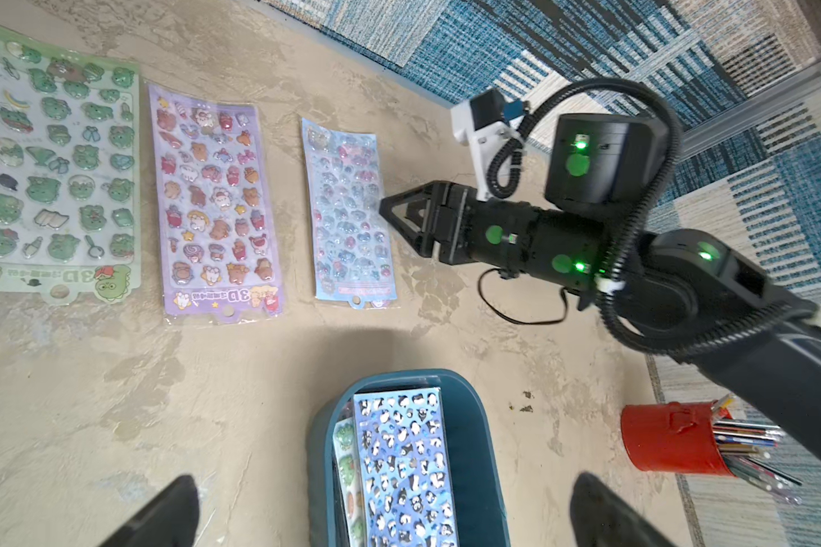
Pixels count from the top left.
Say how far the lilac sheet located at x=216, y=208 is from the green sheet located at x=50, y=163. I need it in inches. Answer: Best guess: 4.4in.
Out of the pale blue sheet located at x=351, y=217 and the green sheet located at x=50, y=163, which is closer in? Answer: Going with the green sheet.
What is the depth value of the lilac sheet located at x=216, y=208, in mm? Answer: The depth is 330mm.
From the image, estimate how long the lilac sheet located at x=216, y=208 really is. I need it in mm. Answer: 197mm, roughly.
